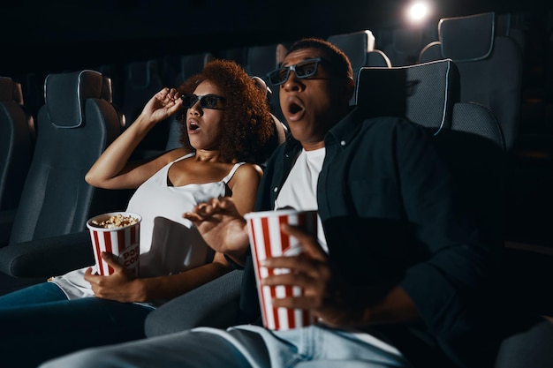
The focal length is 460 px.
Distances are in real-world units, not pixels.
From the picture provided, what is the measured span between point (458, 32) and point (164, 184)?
7.89ft

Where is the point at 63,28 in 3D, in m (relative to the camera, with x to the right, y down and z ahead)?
(-3.30, -2.41, 7.19)

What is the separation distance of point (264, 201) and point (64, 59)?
7.38 meters

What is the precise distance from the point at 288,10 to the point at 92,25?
399 centimetres

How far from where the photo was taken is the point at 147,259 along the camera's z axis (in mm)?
1360

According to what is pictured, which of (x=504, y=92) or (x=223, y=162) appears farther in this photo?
(x=504, y=92)

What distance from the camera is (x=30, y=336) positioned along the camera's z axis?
108cm

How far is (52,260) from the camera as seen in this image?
4.87ft

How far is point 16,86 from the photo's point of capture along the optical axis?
321 centimetres

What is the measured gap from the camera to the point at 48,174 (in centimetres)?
212

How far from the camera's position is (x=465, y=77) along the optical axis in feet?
10.0

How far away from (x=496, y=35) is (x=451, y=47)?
10.6 inches

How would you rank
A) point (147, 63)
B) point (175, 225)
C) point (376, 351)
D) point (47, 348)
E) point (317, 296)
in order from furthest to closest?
point (147, 63) → point (175, 225) → point (47, 348) → point (376, 351) → point (317, 296)

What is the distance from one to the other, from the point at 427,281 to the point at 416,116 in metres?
0.52

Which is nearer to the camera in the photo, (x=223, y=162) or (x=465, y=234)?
(x=465, y=234)

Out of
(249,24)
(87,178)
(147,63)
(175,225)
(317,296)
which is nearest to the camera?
(317,296)

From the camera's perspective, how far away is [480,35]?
2.96 meters

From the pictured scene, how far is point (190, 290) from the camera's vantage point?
4.04ft

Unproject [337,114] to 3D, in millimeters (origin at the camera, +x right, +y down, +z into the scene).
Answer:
(156, -178, 1184)

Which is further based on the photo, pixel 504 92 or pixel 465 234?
pixel 504 92

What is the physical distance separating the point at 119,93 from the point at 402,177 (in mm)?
6213

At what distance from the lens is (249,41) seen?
30.6ft

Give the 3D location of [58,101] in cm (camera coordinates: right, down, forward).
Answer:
(-98, -37, 209)
